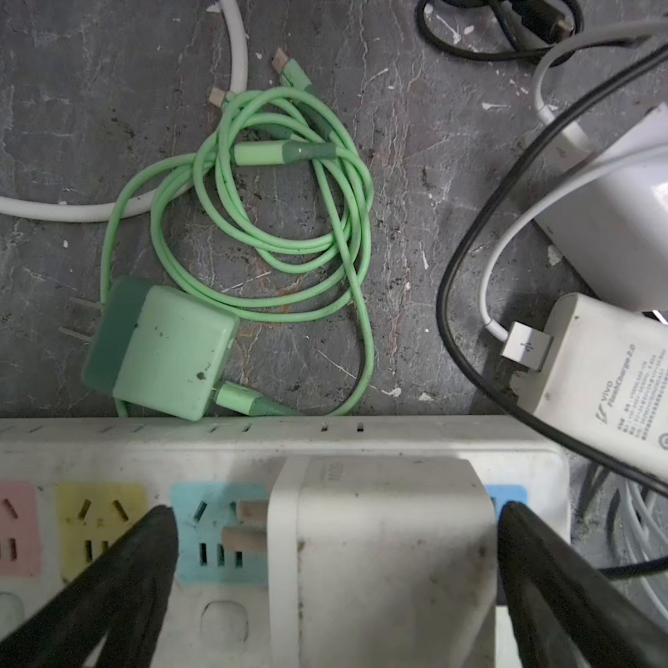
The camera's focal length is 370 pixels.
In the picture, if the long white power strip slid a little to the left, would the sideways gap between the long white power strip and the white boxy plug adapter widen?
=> Yes
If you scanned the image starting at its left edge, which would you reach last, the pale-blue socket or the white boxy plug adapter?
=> The white boxy plug adapter
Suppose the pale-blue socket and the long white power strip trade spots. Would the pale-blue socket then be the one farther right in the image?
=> No
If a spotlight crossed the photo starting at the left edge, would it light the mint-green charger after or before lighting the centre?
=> Before
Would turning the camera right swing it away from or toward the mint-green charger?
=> Away from
